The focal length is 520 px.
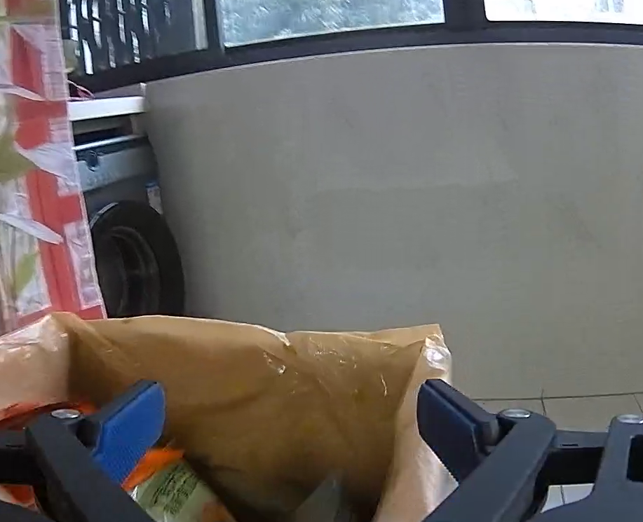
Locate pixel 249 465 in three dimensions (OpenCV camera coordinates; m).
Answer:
(-0.049, 0.142, 0.343)

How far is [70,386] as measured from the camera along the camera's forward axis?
375 mm

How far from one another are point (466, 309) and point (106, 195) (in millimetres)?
978

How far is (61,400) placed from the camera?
0.37 metres

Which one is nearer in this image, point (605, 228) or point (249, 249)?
point (605, 228)

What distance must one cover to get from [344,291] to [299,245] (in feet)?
0.58

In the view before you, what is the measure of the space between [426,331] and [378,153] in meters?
1.07

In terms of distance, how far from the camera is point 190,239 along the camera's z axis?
148.8 centimetres

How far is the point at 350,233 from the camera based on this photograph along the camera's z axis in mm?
1387

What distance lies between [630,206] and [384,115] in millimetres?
691

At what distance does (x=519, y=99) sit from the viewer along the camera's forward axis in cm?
119.6

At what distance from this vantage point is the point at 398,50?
4.043ft

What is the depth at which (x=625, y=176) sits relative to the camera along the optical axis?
46.51 inches

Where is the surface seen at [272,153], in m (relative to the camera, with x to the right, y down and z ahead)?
(-0.128, -0.284, 1.370)

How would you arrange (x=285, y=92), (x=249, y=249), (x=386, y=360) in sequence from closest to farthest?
(x=386, y=360)
(x=285, y=92)
(x=249, y=249)

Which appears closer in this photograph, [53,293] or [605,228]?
[53,293]

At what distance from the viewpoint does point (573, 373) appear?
1.37m

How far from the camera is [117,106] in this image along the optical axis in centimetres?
128.0

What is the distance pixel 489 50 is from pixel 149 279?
3.471 ft

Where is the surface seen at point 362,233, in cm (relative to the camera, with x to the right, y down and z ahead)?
(10.7, -7.2, 138.1)

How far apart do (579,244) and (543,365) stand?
362mm

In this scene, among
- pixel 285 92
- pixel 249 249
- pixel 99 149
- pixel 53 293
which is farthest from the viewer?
pixel 249 249

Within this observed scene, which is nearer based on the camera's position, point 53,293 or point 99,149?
point 53,293
